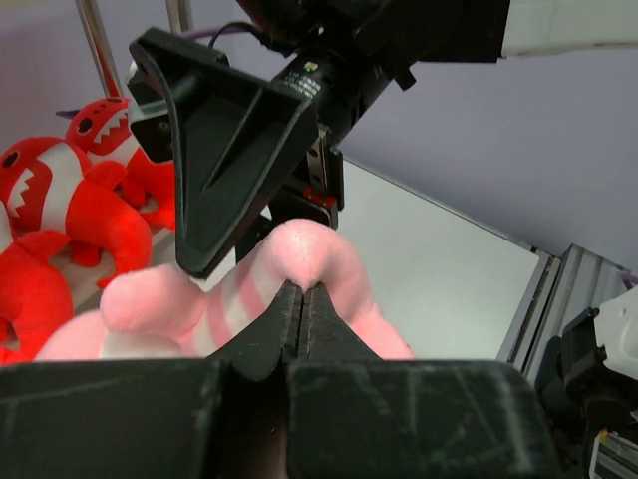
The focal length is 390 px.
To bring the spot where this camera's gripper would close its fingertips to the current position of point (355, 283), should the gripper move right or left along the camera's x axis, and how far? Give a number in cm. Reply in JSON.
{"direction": "right", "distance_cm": 1.9}

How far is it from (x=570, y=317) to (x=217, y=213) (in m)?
0.557

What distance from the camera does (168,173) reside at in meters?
0.494

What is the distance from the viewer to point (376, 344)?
0.162 meters

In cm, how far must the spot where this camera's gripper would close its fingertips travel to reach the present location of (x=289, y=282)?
1.4

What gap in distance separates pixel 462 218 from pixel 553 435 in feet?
1.168

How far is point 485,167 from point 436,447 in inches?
26.62

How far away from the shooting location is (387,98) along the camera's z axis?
66.8 centimetres

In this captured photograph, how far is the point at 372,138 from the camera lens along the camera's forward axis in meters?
0.732

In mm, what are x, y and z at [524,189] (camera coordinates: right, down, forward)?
(325, -90, 621)

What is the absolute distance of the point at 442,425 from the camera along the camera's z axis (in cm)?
3.1

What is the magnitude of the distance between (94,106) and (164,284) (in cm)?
44.4

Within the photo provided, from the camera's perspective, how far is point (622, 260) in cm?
59.8

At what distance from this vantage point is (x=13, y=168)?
399 millimetres

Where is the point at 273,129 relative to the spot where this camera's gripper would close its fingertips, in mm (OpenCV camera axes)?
(-14, -64, 12)

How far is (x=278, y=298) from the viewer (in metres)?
0.120

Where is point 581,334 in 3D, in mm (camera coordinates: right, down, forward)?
(246, 85, 365)

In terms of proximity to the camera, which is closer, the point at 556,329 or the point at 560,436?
the point at 560,436

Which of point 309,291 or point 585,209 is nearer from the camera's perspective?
point 309,291

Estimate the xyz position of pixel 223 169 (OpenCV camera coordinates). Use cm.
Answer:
(-3.9, -3.0, 15.6)

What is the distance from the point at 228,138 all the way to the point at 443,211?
0.560 metres

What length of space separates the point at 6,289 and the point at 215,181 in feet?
1.049

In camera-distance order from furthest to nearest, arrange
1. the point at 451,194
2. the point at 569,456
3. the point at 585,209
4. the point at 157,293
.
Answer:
1. the point at 451,194
2. the point at 585,209
3. the point at 569,456
4. the point at 157,293

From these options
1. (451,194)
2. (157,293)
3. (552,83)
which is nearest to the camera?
(157,293)

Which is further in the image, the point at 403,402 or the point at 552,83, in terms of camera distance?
the point at 552,83

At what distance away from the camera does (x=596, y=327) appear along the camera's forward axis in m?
0.349

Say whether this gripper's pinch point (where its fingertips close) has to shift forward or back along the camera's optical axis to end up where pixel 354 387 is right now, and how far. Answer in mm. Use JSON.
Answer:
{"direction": "back", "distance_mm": 117}
